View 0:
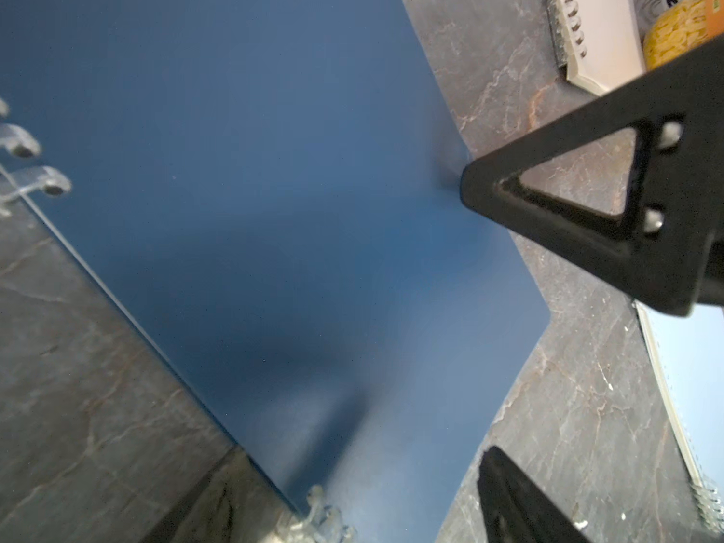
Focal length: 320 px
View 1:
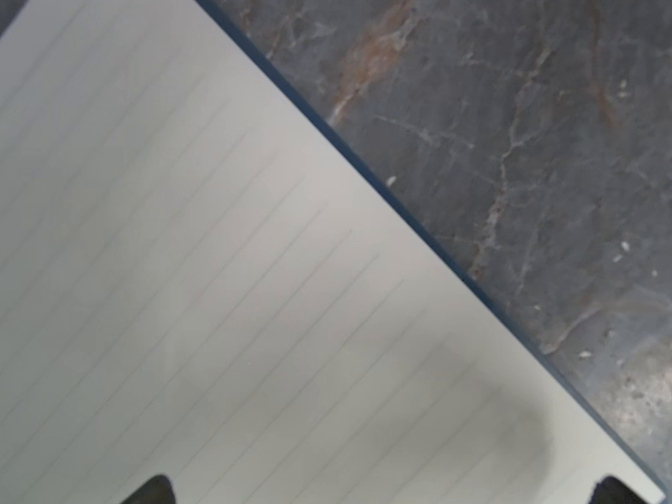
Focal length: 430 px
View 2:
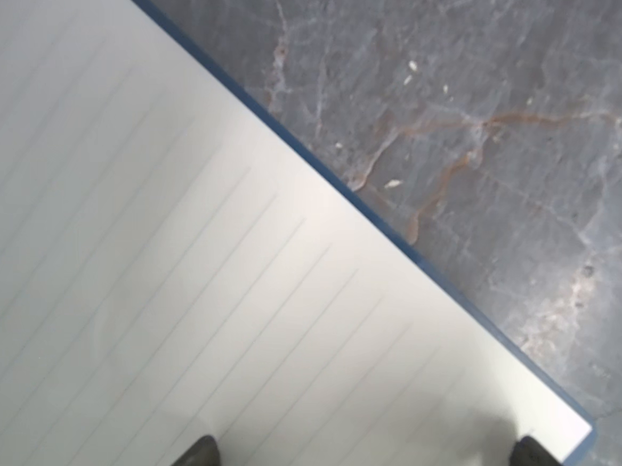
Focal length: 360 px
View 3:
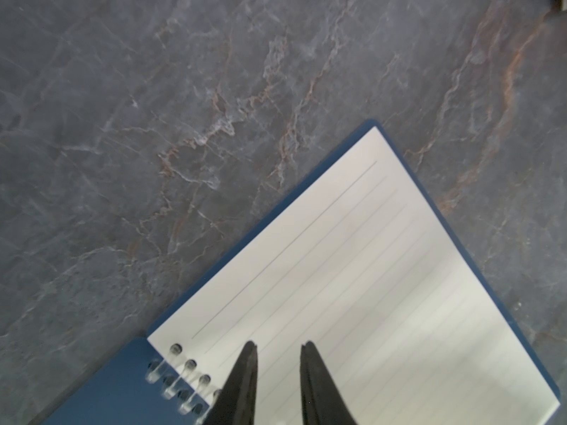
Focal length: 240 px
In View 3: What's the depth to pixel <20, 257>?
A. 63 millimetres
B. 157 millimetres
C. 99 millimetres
C

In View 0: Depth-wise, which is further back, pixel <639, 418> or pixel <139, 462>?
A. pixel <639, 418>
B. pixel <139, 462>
A

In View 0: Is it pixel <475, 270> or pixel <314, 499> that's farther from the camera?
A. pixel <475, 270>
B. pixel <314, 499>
A

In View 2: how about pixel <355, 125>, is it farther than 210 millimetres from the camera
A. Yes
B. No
B

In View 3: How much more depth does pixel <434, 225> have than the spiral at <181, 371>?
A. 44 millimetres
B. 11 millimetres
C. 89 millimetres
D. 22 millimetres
D

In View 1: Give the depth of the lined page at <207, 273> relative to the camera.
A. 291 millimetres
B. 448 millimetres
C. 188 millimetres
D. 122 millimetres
D

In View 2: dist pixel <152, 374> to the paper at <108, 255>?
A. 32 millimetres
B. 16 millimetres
A

